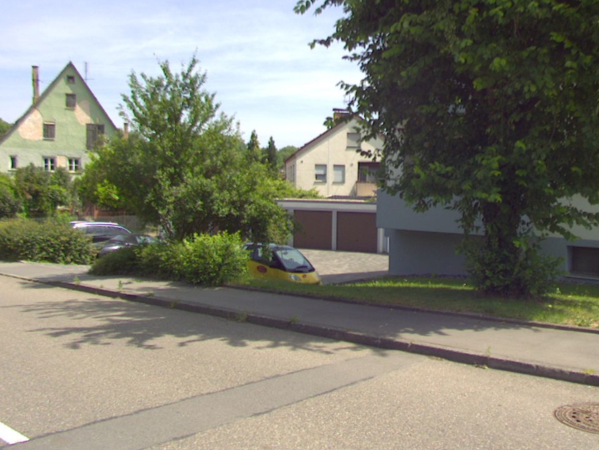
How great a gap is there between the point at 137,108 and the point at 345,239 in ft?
61.7

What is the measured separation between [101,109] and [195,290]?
40717 millimetres

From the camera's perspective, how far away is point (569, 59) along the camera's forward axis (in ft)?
24.7

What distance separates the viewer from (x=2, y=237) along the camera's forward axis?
71.9 ft

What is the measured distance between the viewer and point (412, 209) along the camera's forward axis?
47.2 feet

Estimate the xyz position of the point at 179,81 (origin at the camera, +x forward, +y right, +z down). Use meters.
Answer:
(13.72, -2.59, -3.07)

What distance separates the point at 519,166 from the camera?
8.22m

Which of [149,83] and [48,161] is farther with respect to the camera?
[48,161]

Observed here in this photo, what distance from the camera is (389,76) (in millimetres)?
9402

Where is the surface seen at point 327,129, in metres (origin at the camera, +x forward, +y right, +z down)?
(48.98, 2.33, -7.48)

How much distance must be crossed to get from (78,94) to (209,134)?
36317 millimetres

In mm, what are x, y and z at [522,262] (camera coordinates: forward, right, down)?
(8791, 3305, 539)

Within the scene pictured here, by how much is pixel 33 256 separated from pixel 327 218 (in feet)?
50.7

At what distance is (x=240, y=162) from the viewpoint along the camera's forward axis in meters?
14.9

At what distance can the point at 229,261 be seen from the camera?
1222 centimetres

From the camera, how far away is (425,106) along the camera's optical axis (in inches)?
365

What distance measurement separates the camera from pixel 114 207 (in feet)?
159

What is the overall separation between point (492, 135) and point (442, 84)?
199 cm

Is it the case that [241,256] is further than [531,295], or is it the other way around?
[241,256]

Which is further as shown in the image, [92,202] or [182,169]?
[92,202]

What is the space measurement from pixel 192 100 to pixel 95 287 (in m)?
5.13

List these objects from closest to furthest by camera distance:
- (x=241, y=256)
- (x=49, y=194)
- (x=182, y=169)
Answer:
1. (x=241, y=256)
2. (x=182, y=169)
3. (x=49, y=194)

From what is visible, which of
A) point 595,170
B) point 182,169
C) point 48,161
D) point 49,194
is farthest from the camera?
point 48,161
